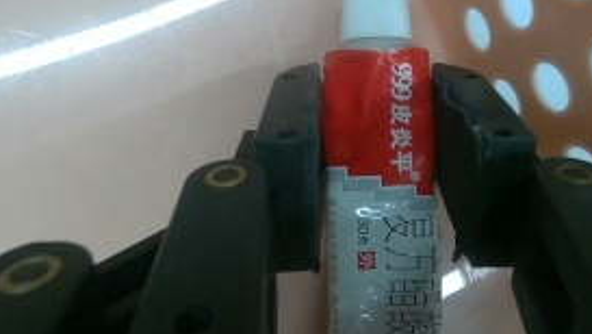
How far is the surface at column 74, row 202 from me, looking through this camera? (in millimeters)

110 millimeters

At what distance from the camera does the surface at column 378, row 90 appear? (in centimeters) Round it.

8 centimeters

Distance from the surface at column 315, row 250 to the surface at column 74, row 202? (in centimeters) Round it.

6 centimeters

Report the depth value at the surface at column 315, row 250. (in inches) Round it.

3 inches

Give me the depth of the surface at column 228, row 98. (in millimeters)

109 millimeters

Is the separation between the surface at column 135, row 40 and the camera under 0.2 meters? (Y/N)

Y

